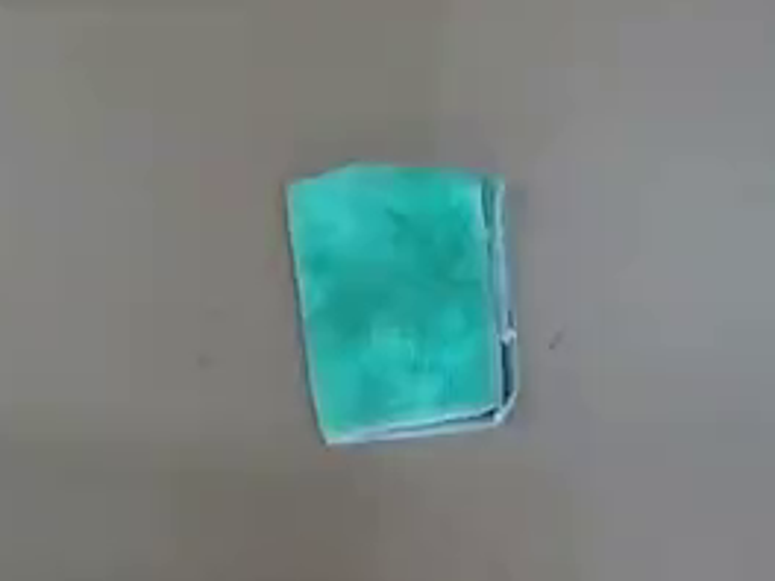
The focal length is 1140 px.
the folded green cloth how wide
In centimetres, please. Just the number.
11.7

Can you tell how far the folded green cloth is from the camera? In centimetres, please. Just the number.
62.7

